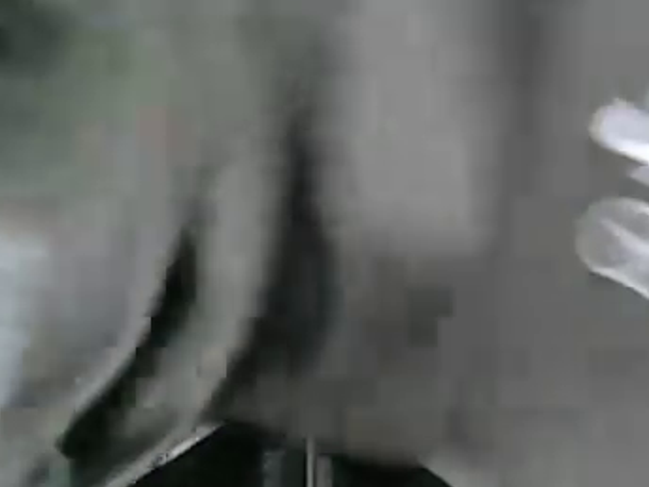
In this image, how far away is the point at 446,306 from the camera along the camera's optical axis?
13.5 cm

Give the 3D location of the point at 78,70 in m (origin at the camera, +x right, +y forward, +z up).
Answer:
(-0.035, 0.125, 0.024)

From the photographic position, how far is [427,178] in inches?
4.92

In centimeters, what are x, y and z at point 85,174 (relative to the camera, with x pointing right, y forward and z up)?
(-3.7, 13.4, 1.1)

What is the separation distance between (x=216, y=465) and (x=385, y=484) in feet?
0.077

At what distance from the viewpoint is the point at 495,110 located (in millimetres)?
120

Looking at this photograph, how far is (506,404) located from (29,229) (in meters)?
0.086

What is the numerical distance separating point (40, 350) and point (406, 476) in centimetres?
7.8

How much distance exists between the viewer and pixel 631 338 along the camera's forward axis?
13.5cm

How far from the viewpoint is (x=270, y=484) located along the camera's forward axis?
120 mm

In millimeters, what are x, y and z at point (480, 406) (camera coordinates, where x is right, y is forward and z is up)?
(26, 142, -28)

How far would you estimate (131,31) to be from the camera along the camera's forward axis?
0.120 m

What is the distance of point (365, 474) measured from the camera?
0.115 meters

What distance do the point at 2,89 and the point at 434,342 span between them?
7.8 cm

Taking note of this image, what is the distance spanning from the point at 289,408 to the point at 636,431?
0.060 meters

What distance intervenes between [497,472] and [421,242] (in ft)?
0.157

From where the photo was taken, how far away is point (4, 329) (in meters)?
0.161

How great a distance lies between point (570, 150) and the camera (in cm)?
12.2
